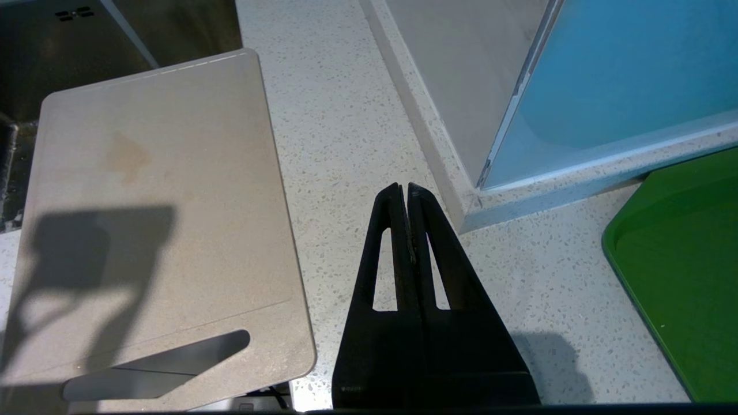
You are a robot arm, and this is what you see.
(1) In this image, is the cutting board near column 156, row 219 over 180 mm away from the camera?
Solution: Yep.
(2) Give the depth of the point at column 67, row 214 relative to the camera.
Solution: Approximately 373 mm.
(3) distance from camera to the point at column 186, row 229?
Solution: Approximately 359 mm.
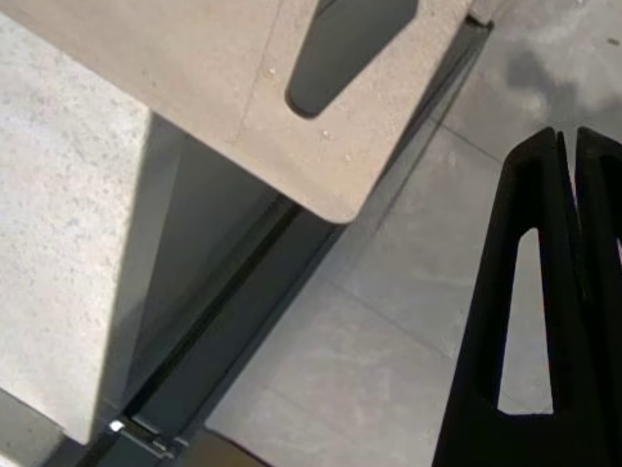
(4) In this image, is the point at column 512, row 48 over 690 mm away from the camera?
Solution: Yep.
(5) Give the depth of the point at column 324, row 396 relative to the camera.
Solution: Approximately 2186 mm.
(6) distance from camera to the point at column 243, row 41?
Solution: Approximately 348 mm.
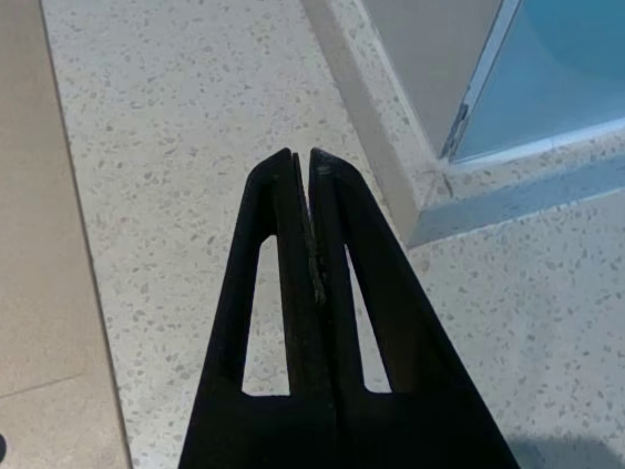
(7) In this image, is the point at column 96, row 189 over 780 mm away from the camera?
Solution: Nope.
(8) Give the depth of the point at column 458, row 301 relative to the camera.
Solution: Approximately 342 mm.
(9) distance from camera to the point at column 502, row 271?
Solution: Approximately 349 mm.
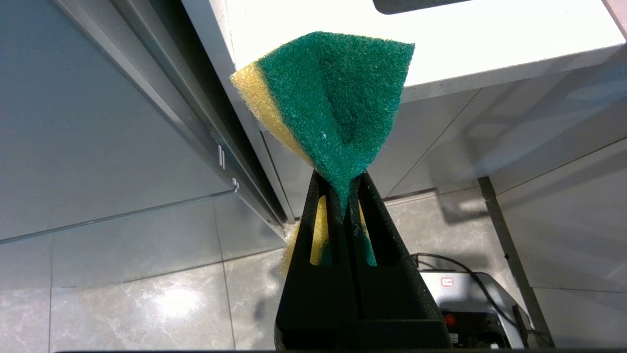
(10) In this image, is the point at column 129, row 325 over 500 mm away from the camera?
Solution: Yep.
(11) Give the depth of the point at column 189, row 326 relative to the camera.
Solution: Approximately 1022 mm.
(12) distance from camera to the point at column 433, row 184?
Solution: Approximately 1030 mm.
